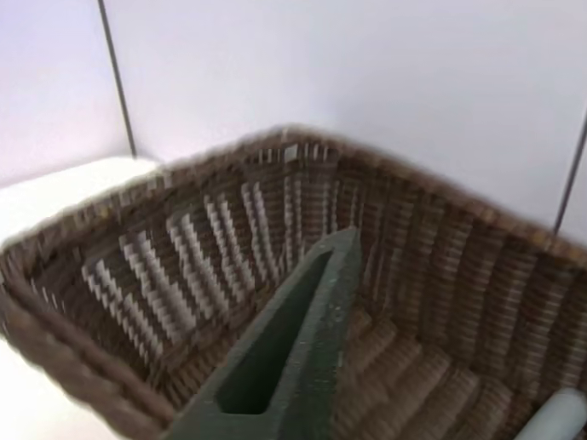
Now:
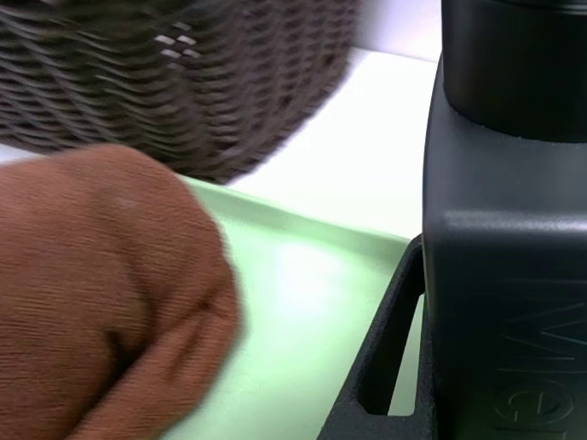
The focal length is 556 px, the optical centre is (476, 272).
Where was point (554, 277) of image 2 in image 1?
moved
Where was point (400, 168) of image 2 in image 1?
out of view
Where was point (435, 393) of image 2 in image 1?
on the gripper
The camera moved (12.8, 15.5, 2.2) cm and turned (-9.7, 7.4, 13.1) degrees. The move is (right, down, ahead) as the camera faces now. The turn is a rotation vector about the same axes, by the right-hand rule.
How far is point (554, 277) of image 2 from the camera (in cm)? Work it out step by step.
Match in image 1: it moved, so can't triangulate
Estimated depth ≈ 6.6 cm
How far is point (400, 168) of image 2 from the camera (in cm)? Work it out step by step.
Match in image 1: out of view, so can't triangulate
Estimated depth ≈ 26.9 cm
